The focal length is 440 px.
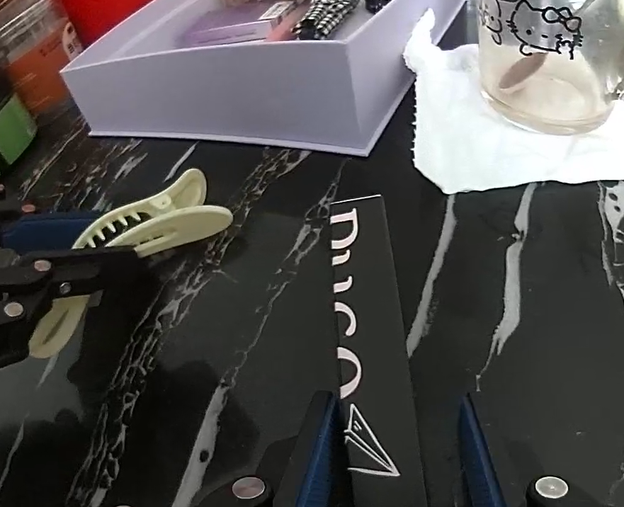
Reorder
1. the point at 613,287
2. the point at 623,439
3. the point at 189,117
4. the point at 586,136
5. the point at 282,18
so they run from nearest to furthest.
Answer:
the point at 623,439 → the point at 613,287 → the point at 586,136 → the point at 189,117 → the point at 282,18

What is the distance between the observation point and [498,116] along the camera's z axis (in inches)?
7.52

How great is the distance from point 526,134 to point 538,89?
0.025 metres

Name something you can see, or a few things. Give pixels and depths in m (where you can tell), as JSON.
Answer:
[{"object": "white napkin", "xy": [523, 146], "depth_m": 0.177}, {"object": "long black box marked PUCO", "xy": [374, 365], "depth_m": 0.108}, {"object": "glass mug", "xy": [558, 18]}]

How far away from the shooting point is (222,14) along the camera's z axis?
32.9cm

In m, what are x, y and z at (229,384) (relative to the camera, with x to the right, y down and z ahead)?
(-0.029, 0.044, 0.144)

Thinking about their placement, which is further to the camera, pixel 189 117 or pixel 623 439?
pixel 189 117

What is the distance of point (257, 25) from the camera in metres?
0.297

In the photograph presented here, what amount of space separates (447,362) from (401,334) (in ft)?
0.095

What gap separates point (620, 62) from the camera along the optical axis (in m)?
0.138

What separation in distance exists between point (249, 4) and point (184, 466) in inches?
13.54

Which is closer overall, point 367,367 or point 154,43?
point 367,367

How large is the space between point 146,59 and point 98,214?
8.6 cm

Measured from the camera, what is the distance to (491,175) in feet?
0.560

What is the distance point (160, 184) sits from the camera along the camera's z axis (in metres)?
0.226

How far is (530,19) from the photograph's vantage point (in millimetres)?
137

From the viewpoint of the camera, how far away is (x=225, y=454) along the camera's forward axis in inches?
5.08

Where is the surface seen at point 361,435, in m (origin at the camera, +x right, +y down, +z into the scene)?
(0.011, 0.044, 0.098)
